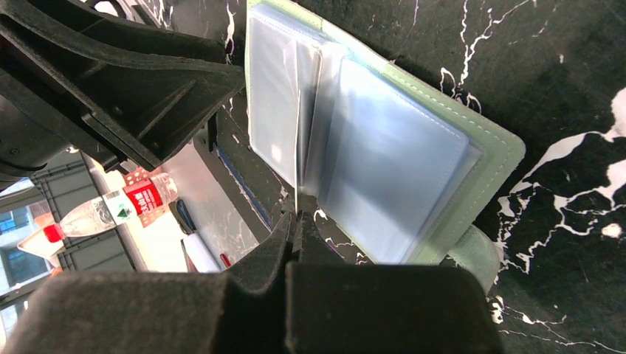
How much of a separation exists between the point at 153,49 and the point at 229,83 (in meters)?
0.055

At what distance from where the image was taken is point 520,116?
9.8 cm

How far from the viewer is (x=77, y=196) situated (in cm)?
221.5

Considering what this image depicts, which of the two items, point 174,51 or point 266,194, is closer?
point 174,51

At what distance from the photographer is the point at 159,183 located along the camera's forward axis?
64.6 cm

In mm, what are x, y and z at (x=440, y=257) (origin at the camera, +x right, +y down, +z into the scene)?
(53, 33, 134)

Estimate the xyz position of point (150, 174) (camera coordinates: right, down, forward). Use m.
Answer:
(-0.342, -0.012, 0.667)

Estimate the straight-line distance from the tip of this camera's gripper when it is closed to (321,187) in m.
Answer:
0.042

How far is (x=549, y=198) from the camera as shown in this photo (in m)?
0.100

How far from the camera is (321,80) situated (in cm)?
14.7

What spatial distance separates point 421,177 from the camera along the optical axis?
0.124 m

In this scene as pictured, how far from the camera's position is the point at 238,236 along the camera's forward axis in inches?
16.23

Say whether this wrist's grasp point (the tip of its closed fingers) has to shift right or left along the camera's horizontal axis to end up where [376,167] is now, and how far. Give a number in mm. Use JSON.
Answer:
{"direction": "right", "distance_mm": 36}

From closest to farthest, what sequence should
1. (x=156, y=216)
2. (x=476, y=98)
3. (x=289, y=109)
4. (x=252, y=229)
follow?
(x=476, y=98), (x=289, y=109), (x=252, y=229), (x=156, y=216)

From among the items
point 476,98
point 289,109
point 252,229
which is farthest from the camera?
point 252,229

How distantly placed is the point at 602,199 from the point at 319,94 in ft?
0.365

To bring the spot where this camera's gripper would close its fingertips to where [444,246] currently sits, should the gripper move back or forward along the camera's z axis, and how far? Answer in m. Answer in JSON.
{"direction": "back", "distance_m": 0.019}

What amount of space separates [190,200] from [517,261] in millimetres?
563

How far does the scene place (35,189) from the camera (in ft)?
8.104

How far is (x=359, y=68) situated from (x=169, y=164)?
0.564 meters

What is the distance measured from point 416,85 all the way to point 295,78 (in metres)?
0.064

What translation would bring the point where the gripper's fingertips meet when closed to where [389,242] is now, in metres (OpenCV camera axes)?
(0.043, 0.011, 0.000)

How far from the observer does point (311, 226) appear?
11.9 cm

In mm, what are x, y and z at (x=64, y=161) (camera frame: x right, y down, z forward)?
(-1845, -137, 2346)

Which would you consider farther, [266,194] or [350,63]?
[266,194]

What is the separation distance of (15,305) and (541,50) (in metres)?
3.014

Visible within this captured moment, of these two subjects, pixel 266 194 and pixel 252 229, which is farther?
pixel 252 229
